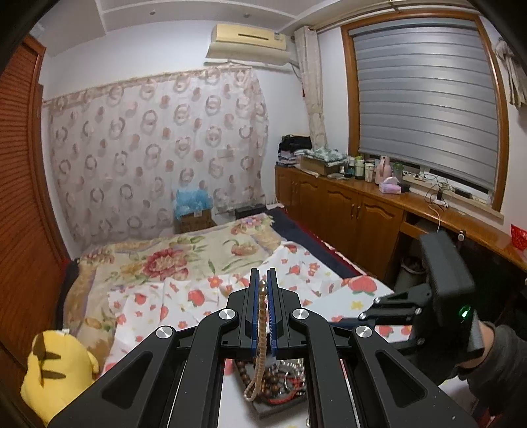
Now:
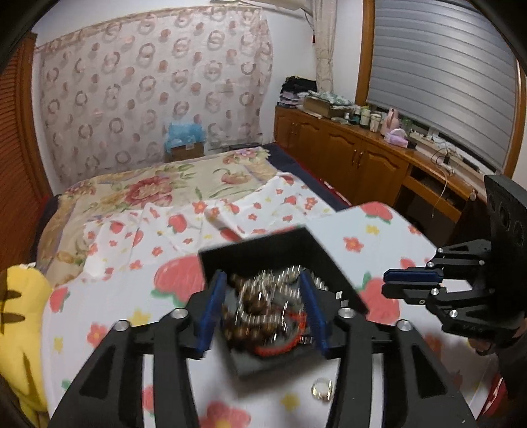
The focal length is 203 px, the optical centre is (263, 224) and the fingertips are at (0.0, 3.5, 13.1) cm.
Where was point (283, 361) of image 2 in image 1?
[286, 406]
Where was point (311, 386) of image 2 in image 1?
[305, 420]
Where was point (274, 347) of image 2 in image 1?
[280, 398]
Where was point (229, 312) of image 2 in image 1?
[250, 379]
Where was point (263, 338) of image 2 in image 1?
[273, 394]
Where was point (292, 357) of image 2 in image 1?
[292, 404]
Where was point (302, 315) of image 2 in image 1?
[297, 380]
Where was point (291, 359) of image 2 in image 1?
[291, 405]
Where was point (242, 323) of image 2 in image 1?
[259, 385]
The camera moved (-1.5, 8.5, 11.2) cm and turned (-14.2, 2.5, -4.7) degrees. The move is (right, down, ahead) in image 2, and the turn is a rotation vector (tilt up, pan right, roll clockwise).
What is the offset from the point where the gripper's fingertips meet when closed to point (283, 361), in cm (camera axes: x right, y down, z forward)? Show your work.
Same point in image 1: (286, 406)
Lens distortion: too large to triangulate
Depth ≈ 12.5 cm
Right of the camera ≈ 1.5 cm
Down from the camera ≈ 10.3 cm
From the fingertips = (right, down, depth) - fingertips = (1.5, 10.3, 12.5) - (0.0, 3.5, 13.1) = (1.5, 6.8, -0.6) cm
If I closed now, would that point be between the fingertips? no
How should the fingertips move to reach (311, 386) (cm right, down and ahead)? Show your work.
Same point in image 1: (305, 420)
Lens distortion: too large to triangulate
Depth ≈ 14.4 cm
Right of the camera ≈ 4.6 cm
Down from the camera ≈ 15.6 cm
From the fingertips = (right, down, depth) - fingertips = (4.6, 15.6, 14.4) - (0.0, 3.5, 13.1) = (4.6, 12.1, 1.3) cm
If I closed now, would that point be between the fingertips? no
